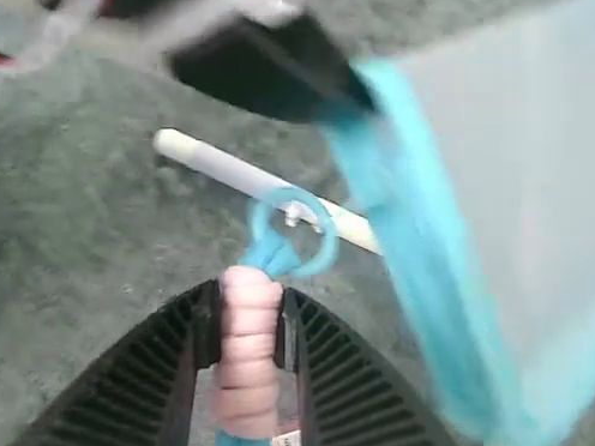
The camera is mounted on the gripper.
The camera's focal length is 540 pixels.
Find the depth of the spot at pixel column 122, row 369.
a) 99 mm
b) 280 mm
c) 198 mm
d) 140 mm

a

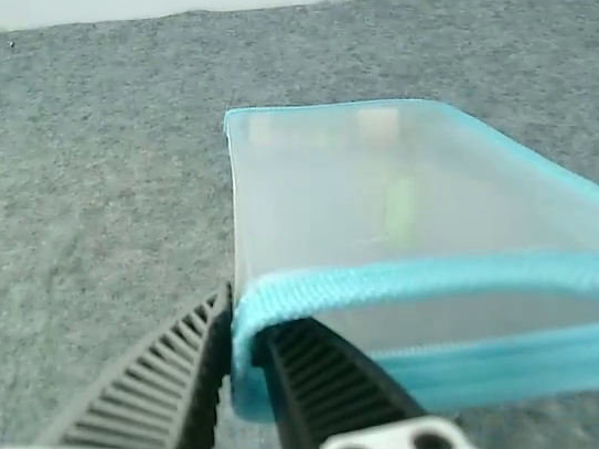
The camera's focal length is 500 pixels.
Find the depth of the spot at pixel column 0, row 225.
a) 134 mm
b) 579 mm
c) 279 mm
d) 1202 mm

c

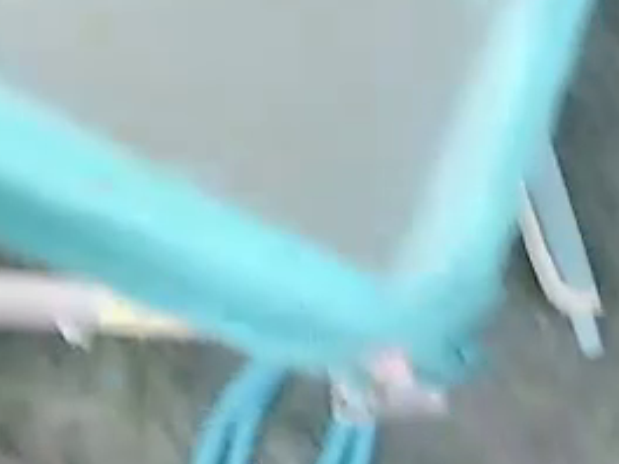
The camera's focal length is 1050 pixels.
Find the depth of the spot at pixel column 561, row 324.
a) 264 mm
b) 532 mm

a

